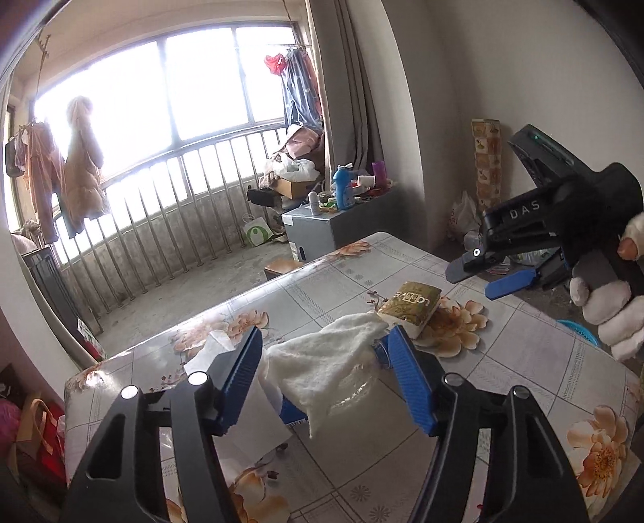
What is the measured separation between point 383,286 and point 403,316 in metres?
0.109

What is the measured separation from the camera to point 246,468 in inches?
6.13

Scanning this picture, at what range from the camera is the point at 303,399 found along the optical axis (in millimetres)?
137

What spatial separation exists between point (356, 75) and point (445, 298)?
1.458 metres

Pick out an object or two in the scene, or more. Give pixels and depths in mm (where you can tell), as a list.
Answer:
- white fluffy glove [604,300]
- floral table [523,362]: 180 mm
- thin white paper sheet [209,354]
- clear plastic bottle [354,388]
- white cloth [322,362]: 164 mm
- grey cabinet [318,229]: 1054 mm

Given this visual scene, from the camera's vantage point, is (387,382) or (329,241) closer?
(387,382)

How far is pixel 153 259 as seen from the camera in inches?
70.63

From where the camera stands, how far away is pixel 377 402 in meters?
0.200

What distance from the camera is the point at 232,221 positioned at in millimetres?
2116

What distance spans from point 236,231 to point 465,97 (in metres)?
2.182

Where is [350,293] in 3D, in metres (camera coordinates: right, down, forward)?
(0.041, 0.032, 0.362)

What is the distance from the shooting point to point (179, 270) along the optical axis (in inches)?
77.05

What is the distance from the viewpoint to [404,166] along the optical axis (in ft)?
4.189

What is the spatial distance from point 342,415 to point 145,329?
5.272 ft

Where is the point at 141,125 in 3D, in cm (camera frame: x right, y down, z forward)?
(-158.6, -128.1, 144.8)

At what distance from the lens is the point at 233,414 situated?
0.069 metres

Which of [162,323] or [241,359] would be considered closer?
[241,359]

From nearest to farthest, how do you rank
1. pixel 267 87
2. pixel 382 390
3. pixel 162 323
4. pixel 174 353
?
1. pixel 382 390
2. pixel 174 353
3. pixel 162 323
4. pixel 267 87
